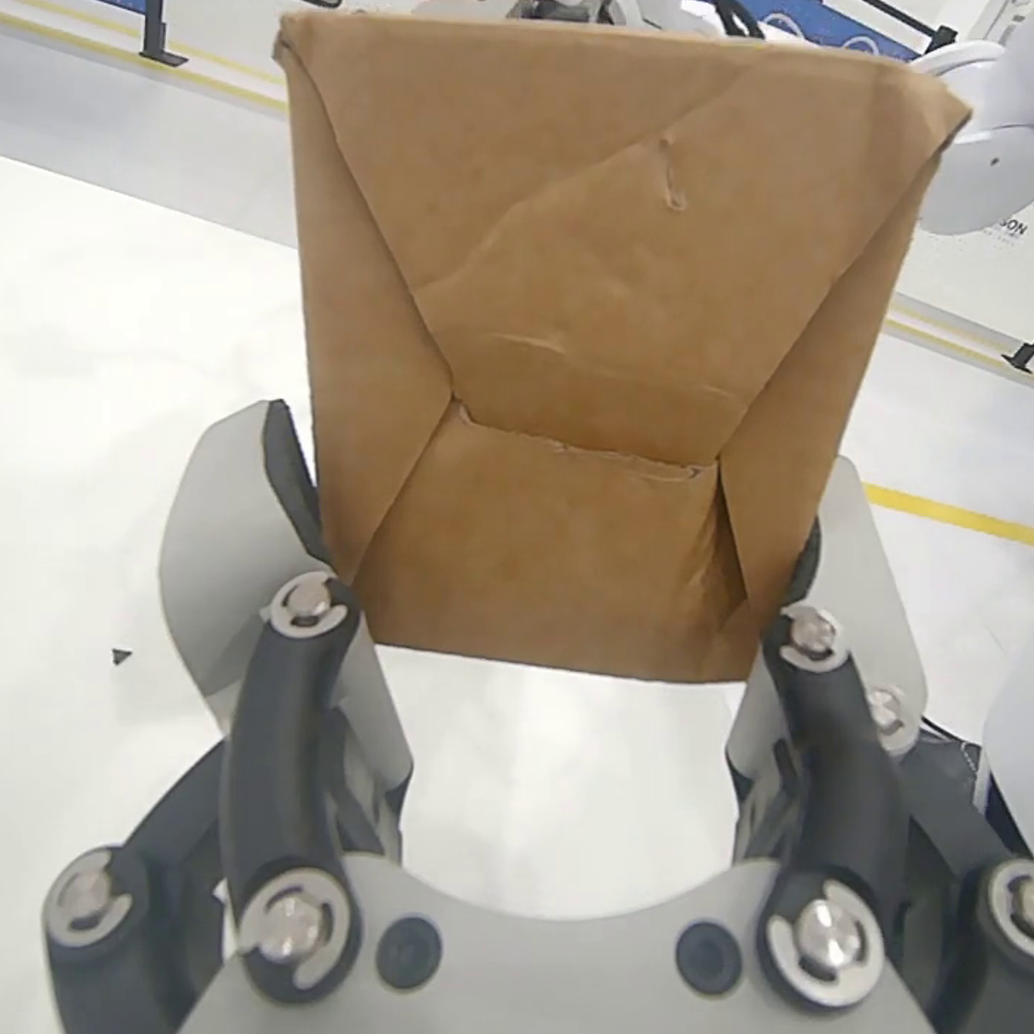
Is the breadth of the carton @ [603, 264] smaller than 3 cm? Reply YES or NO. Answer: NO
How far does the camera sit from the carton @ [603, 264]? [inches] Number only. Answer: 3.4
